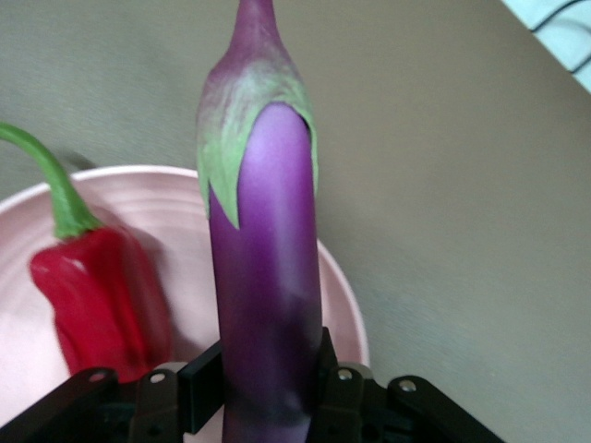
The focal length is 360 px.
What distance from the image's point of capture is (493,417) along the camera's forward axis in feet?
0.742

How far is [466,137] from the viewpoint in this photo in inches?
8.31

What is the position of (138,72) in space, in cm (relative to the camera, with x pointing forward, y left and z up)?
(17.1, 7.7, 7.4)

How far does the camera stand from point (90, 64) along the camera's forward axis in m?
0.166

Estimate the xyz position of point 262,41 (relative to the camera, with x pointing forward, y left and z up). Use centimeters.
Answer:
(10.1, 1.0, 5.2)

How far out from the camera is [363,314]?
0.665 feet

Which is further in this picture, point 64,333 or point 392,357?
point 392,357

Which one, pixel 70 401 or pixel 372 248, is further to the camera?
pixel 372 248

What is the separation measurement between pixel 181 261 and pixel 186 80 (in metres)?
0.089

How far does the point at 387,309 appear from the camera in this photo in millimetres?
206

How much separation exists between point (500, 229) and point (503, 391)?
105 millimetres

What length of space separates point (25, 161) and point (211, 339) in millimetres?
120

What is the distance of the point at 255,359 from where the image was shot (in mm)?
112

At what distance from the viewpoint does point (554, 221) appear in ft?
0.747

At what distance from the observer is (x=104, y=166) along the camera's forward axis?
0.557ft

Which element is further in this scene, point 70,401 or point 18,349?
point 18,349

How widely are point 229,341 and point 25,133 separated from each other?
0.105 meters

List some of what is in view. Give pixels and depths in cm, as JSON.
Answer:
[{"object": "eggplant", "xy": [263, 278], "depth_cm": 10.6}]
